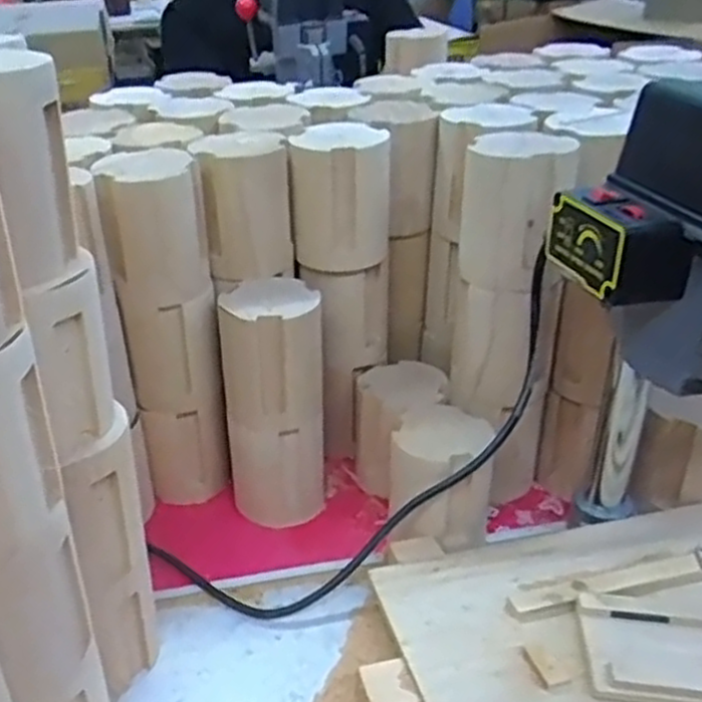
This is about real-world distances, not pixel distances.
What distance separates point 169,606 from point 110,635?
90 mm

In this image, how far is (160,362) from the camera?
0.614 m

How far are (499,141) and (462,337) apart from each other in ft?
0.503

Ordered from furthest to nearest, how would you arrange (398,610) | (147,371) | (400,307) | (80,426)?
(400,307)
(147,371)
(398,610)
(80,426)

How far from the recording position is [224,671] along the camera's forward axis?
523 mm

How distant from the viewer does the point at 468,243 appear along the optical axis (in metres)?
0.604

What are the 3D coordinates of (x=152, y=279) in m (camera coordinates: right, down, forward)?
(-0.151, -0.054, 0.577)

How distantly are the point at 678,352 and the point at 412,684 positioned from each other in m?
0.259

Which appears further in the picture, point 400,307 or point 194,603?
point 400,307

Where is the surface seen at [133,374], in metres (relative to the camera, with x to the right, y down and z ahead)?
(-0.179, 0.019, 0.620)

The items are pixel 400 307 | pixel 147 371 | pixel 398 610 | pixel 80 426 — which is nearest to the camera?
pixel 80 426

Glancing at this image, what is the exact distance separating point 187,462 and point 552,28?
1144 mm

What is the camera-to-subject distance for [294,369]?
0.596 metres

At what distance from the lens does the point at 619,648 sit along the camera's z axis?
50.1 cm

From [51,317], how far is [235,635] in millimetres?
294

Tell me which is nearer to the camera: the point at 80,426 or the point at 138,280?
the point at 80,426

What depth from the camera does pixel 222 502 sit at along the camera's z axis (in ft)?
2.239

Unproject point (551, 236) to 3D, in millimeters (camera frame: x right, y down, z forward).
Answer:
(125, -71, 506)

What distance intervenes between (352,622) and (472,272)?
279mm

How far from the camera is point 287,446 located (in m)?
0.618

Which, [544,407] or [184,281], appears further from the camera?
[544,407]

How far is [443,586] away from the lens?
0.557 meters

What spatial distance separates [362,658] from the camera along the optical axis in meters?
0.531
